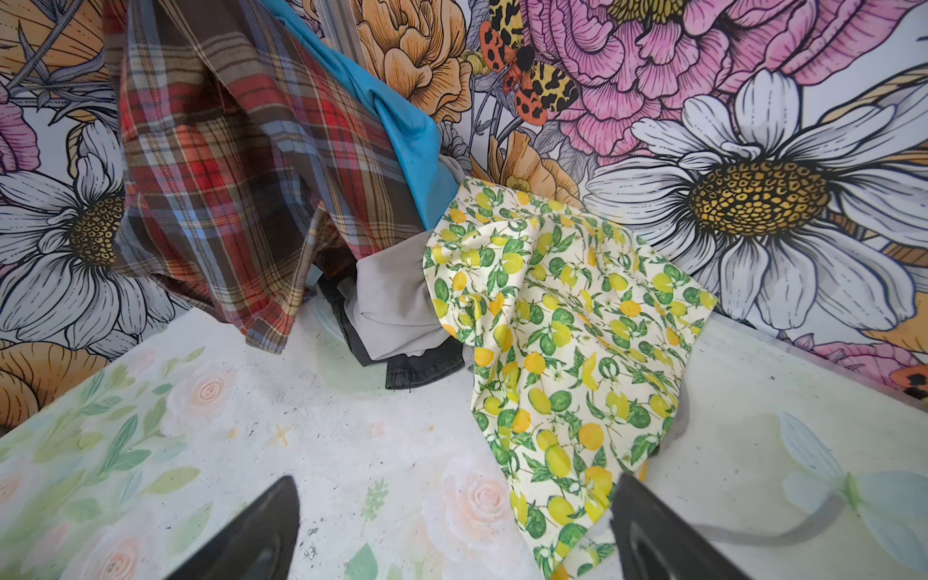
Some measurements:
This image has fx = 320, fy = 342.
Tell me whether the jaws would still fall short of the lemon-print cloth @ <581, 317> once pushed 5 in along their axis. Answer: Yes.
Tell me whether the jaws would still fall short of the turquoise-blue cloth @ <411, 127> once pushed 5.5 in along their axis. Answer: Yes.
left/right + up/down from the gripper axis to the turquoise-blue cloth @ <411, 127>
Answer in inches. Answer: 1.6 in to the left, 3.6 in up.
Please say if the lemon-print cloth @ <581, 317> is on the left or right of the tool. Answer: Right.
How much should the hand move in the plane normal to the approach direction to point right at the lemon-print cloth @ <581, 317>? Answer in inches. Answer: 5.4 in to the right, 3.1 in down.
